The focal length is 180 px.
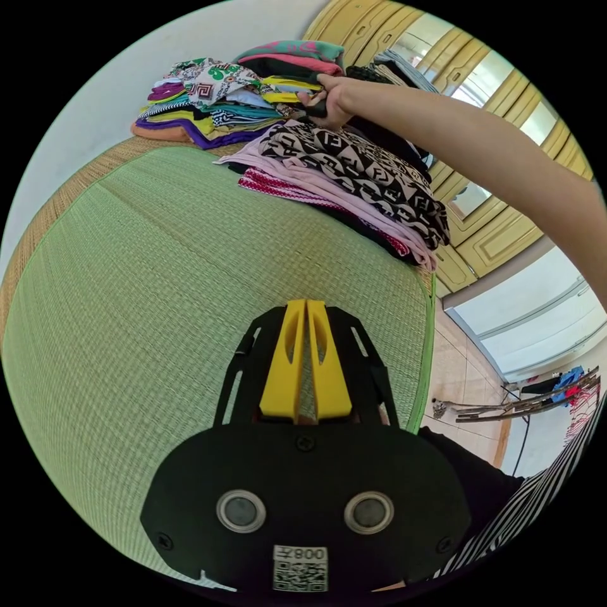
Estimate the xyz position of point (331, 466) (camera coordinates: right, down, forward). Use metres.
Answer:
(0.007, 0.047, 0.040)

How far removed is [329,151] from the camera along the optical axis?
24.7 centimetres

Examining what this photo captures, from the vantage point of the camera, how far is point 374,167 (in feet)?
0.840

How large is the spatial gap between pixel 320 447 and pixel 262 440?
0.019 m

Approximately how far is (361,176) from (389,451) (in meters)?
0.378

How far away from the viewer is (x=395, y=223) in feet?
0.979

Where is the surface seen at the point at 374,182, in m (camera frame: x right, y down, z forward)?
(0.127, -0.239, 0.272)

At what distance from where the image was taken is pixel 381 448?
0.043m

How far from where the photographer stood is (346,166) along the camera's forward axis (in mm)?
259

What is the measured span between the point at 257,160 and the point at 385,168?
26.0 centimetres

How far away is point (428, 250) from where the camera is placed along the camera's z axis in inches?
11.99

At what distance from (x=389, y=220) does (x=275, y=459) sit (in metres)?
0.376

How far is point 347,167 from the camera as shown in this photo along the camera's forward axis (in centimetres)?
25.9

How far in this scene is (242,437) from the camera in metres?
0.047

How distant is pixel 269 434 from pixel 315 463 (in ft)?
0.058

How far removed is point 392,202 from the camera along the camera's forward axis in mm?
280

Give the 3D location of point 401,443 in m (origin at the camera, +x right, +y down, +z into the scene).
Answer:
(0.031, 0.045, 0.044)
